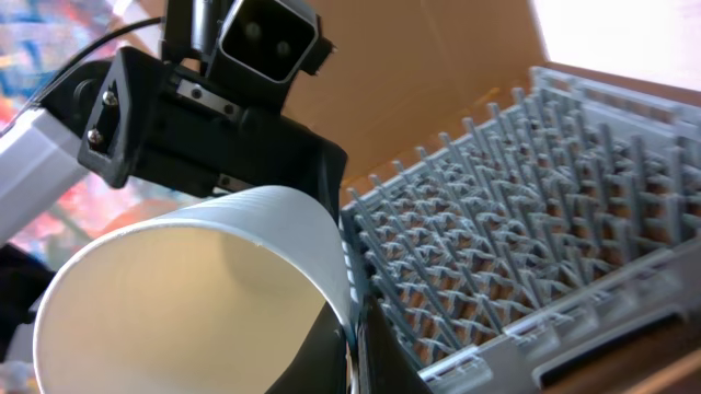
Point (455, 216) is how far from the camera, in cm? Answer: About 61.0 cm.
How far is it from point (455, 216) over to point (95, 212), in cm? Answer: Approximately 78.7 cm.
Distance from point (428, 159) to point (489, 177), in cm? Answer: approx 14.7 cm
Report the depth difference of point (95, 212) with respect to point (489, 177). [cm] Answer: By about 18.6 cm.
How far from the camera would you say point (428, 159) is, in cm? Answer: It's roughly 73.8 cm from the lens.
